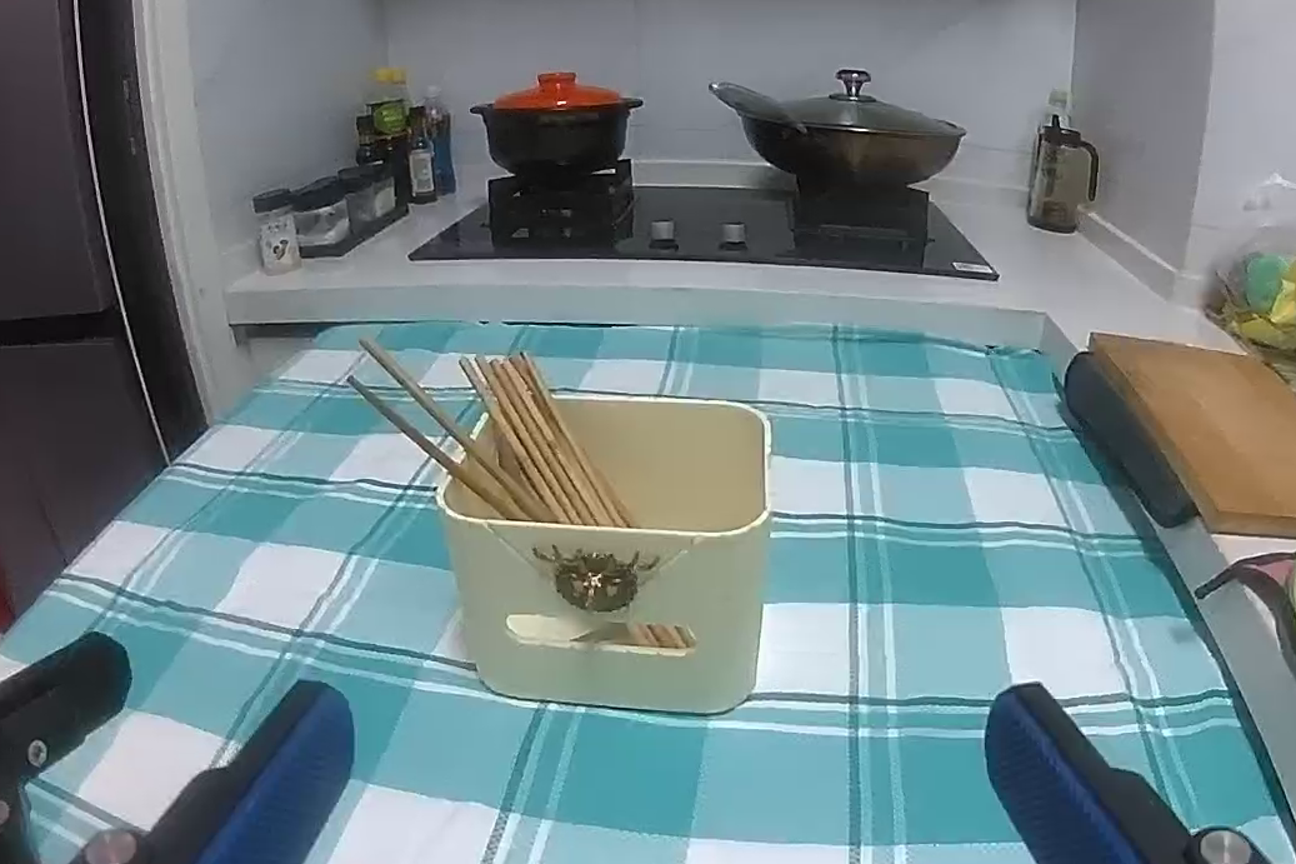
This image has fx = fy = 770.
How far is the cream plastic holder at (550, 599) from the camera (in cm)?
36.4
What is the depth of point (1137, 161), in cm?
89.9
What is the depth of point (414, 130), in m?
1.20
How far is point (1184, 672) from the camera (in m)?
0.39
